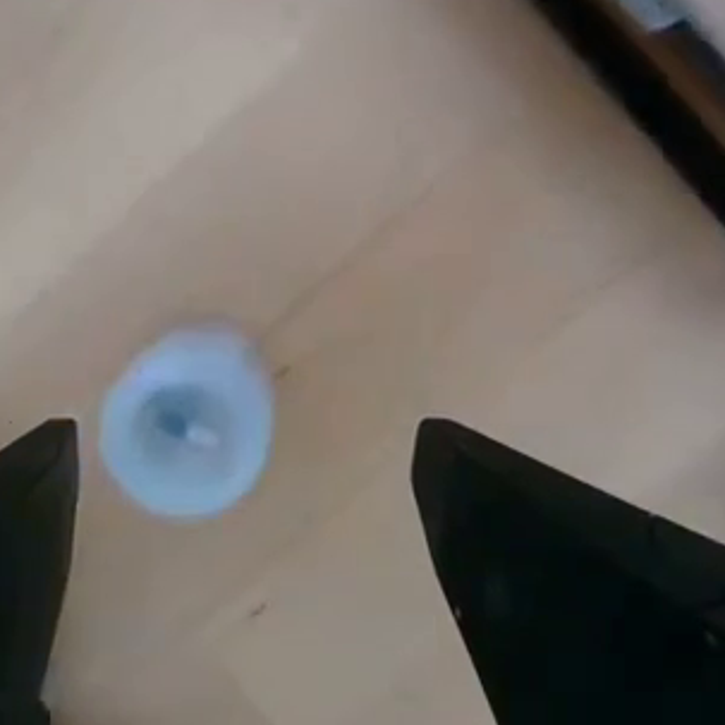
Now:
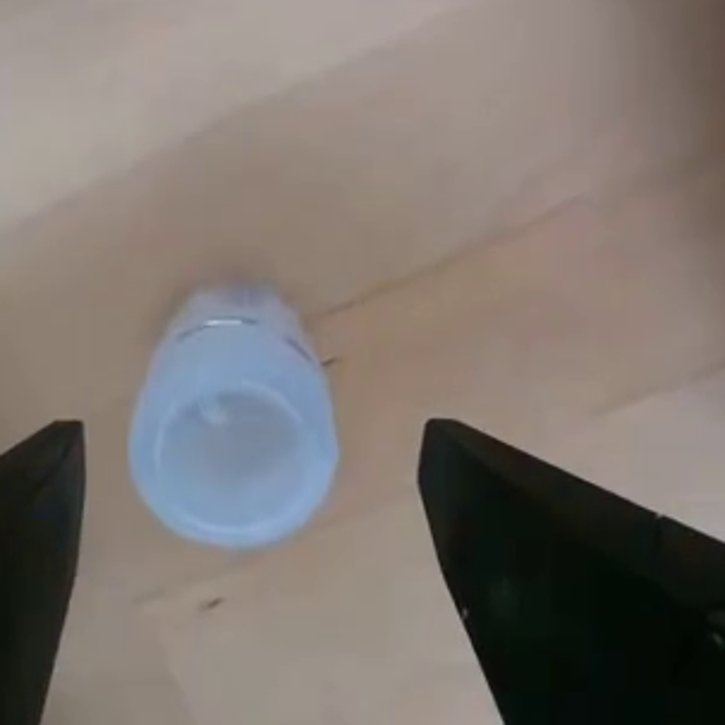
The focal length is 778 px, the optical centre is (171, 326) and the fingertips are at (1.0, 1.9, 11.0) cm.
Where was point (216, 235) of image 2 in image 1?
[160, 293]
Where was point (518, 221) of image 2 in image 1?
[403, 204]
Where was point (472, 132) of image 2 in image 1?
[339, 145]
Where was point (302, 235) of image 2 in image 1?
[229, 272]
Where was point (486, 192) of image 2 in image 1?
[368, 189]
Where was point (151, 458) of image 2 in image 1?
[136, 472]
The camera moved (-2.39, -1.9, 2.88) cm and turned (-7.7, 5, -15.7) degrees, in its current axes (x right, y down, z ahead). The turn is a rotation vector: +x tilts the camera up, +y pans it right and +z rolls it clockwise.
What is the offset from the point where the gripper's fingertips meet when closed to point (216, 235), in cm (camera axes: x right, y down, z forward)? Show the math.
In image 1: (160, 293)
Lens distortion: small
Corrected for the turn = (160, 293) rotated by (7.7, -5, 15.7) degrees = (116, 177)
Disparity in x = 116 − 216 = -100 px
Pixels from centre = 116 − 171 = -55 px
Depth = (focal length × move right − pixels from centre × move ahead) / disparity = (778 × (-2.39) − (-55) × 2.88) / (-100) = (-1859.42 − (-158.4)) / (-100) = -1701.02 / (-100) = 17.0 cm
Right of the camera = (x − centre x) × depth / focal length = (216 − 171) × 17.0 / 778 = 1.0 cm
Down from the camera = (y − centre y) × depth / focal length = (235 − 326) × 17.0 / 778 = -2.0 cm
Offset = (right, down, depth) − fingertips = (1.0, -2.0, 17.0) − (1.0, 1.9, 11.0) = (0.0, -3.9, 6.0) cm
Between the fingers? no
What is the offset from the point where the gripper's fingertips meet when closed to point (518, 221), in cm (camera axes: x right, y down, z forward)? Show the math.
In image 1: (403, 204)
Lens distortion: small
Corrected for the turn = (403, 204) rotated by (7.7, -5, 15.7) degrees = (375, 159)
Disparity in x = 375 − 518 = -143 px
Pixels from centre = 375 − 171 = 204 px
Depth = (focal length × move right − pixels from centre × move ahead) / disparity = (778 × (-2.39) − 204 × 2.88) / (-143) = (-1859.42 − 587.52) / (-143) = -2446.94 / (-143) = 17.1 cm
Right of the camera = (x − centre x) × depth / focal length = (518 − 171) × 17.1 / 778 = 7.6 cm
Down from the camera = (y − centre y) × depth / focal length = (221 − 326) × 17.1 / 778 = -2.3 cm
Offset = (right, down, depth) − fingertips = (7.6, -2.3, 17.1) − (1.0, 1.9, 11.0) = (6.6, -4.2, 6.1) cm
Between the fingers? no
